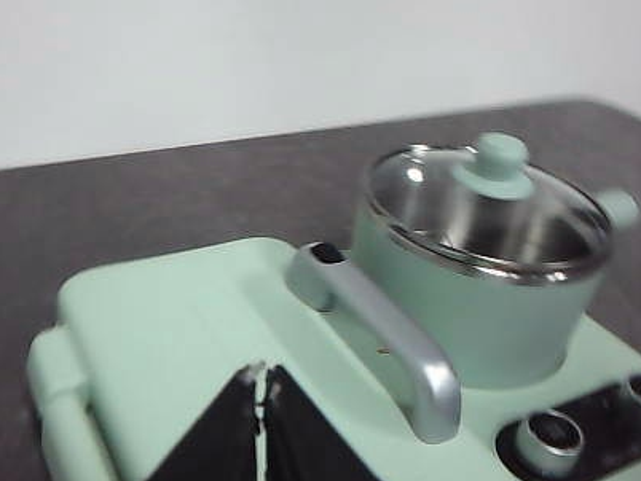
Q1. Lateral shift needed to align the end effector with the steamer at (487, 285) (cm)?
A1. It's 12.4 cm to the right.

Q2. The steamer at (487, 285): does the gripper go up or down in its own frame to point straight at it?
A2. The gripper should go down.

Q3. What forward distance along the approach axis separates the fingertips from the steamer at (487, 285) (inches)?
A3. Close to 10.2 in.

